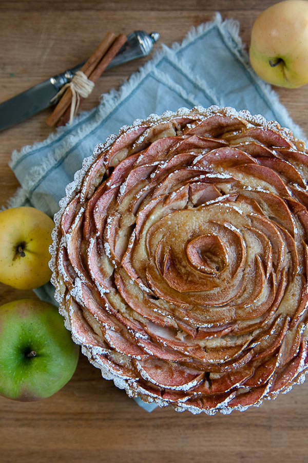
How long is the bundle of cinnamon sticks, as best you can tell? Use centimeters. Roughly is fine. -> 9 centimeters
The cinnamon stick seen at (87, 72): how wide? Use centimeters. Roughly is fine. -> 1 centimeter
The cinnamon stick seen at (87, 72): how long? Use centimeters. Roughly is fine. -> 9 centimeters
